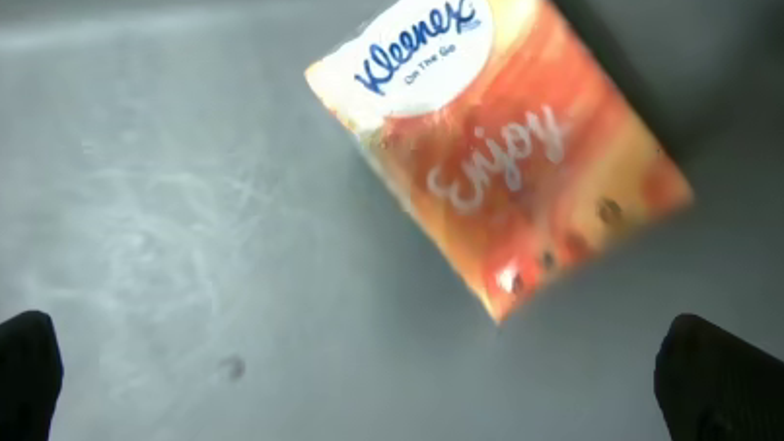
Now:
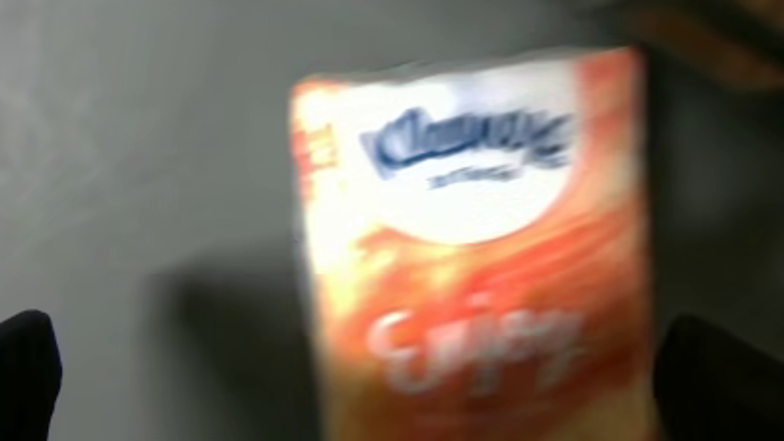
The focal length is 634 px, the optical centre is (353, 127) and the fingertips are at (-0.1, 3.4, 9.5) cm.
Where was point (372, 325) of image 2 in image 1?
[426, 182]
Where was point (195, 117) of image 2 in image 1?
[276, 124]
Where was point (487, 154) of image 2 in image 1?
[433, 42]
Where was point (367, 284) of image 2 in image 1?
[407, 160]
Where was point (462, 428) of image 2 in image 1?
[518, 213]
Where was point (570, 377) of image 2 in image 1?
[570, 146]
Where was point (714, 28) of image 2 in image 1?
out of view
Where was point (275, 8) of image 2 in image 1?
[281, 35]
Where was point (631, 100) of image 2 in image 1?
out of view
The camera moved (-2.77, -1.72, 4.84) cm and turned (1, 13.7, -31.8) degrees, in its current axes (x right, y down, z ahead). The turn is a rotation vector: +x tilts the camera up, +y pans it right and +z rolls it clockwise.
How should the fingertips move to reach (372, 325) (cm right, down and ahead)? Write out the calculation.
Match in image 1: (426, 182)
Lens distortion: small
Corrected for the turn = (426, 182) rotated by (-1, -13.7, 31.8) degrees = (238, 182)
Parallax in y = 182 - 325 = -143 px
Pixels from centre = 182 - 127 = 55 px
Depth = (focal length * move down - pixels from centre * move ahead) / parallax = (634 * (-1.72) - 55 * 4.84) / (-143) = (-1090.48 - 266.2) / (-143) = -1356.68 / (-143) = 9.5 cm
Right of the camera = (x - centre x) * depth / focal length = (372 - 353) * 9.5 / 634 = 0.3 cm
Down from the camera = (y - centre y) * depth / focal length = (325 - 127) * 9.5 / 634 = 3.0 cm
From the fingertips = (right, down, depth) - fingertips = (0.3, 3.0, 9.5) - (-0.1, 3.4, 9.5) = (0.4, -0.4, 0.0) cm
Would closing now pinch that exact spot? yes
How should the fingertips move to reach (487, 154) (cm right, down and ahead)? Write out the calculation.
Match in image 1: (433, 42)
Lens distortion: small
Corrected for the turn = (433, 42) rotated by (-1, -13.7, 31.8) degrees = (318, 67)
Parallax in x = 318 - 487 = -169 px
Pixels from centre = 318 - 353 = -35 px
Depth = (focal length * move right - pixels from centre * move ahead) / parallax = (634 * (-2.77) - (-35) * 4.84) / (-169) = (-1756.18 - (-169.4)) / (-169) = -1586.78 / (-169) = 9.4 cm
Right of the camera = (x - centre x) * depth / focal length = (487 - 353) * 9.4 / 634 = 2.0 cm
Down from the camera = (y - centre y) * depth / focal length = (154 - 127) * 9.4 / 634 = 0.4 cm
From the fingertips = (right, down, depth) - fingertips = (2.0, 0.4, 9.4) - (-0.1, 3.4, 9.5) = (2.1, -3.0, -0.1) cm
Would closing now pinch that exact spot? no
